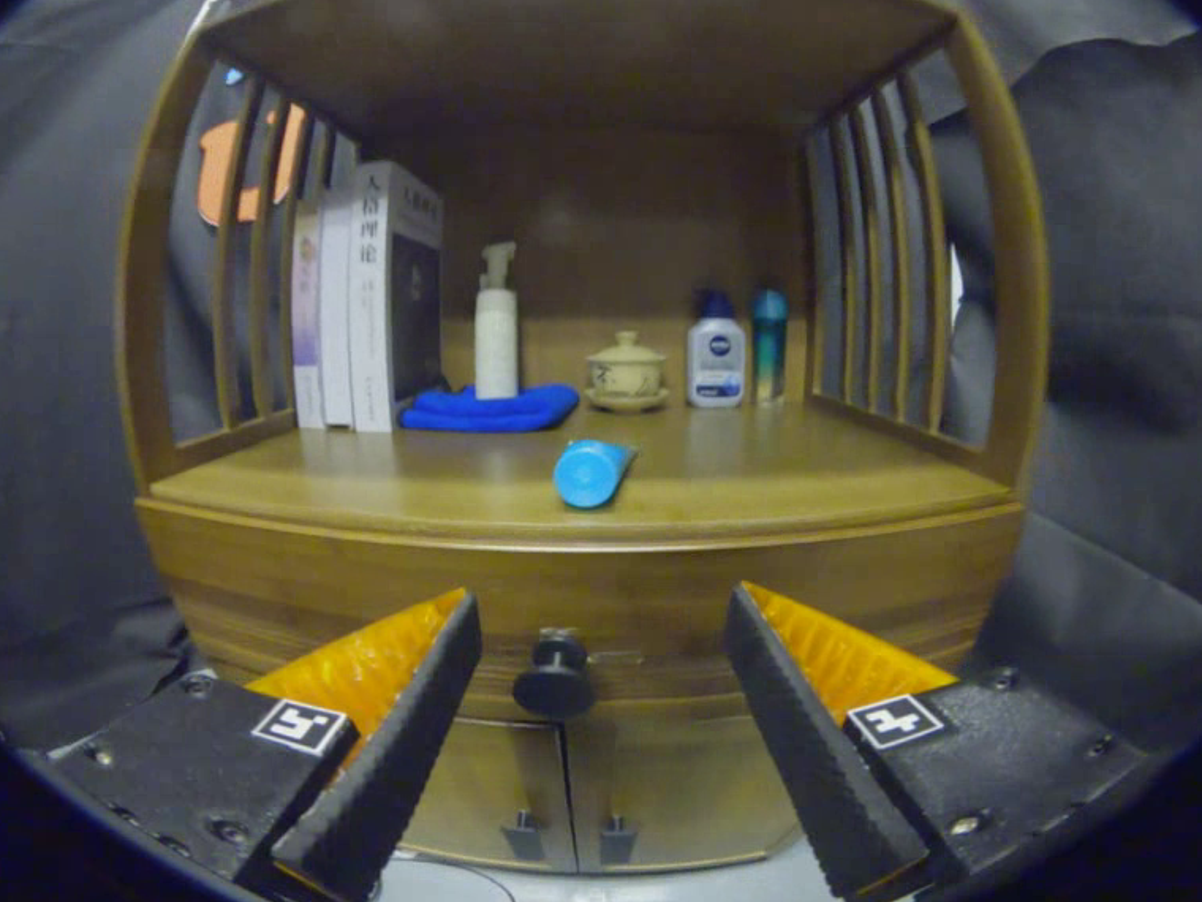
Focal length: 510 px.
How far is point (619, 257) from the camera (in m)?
0.644
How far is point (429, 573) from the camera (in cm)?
22.5
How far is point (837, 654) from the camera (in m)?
0.100
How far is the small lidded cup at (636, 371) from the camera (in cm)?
60.8
